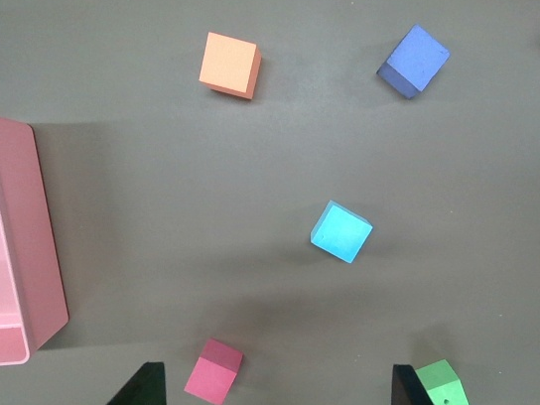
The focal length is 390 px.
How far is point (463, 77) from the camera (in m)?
0.54
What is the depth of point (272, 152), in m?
0.55
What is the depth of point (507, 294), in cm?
59.5
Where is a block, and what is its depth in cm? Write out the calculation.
Location: (417, 59)
Opposite edges: (394, 87), (433, 38)
Size in pixels = √((433 - 394)² + (87 - 38)²) = 63 px
True size ≈ 7.6 cm
Depth = focal length · true size / size in pixels = 390 · 7.6 / 63 = 47.0 cm
